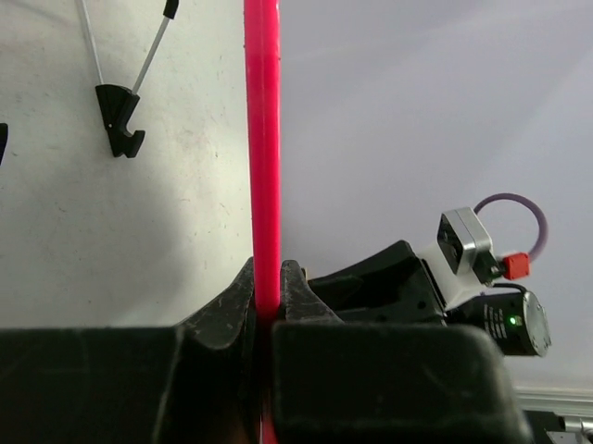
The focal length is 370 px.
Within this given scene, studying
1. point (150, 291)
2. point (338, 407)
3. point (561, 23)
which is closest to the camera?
point (338, 407)

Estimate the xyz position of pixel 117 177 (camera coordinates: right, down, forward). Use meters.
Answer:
(-0.179, -0.050, 0.376)

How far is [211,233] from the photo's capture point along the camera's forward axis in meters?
0.565

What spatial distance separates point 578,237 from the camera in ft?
2.407

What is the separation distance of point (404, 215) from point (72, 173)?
669 mm

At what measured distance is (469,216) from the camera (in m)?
0.285

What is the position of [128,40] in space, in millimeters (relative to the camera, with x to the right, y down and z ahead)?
(-184, -211, 410)

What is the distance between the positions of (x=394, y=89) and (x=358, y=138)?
12.8 cm

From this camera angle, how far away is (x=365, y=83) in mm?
801

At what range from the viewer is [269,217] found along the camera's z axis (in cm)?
8.4

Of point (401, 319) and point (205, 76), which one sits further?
point (205, 76)

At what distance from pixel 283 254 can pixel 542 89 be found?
650 millimetres

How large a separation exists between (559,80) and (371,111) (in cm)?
36.5

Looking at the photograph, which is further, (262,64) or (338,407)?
(262,64)

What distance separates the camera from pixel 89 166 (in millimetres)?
341

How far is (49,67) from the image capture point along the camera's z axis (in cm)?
30.8

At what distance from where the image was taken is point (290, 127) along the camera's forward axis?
2.798 ft
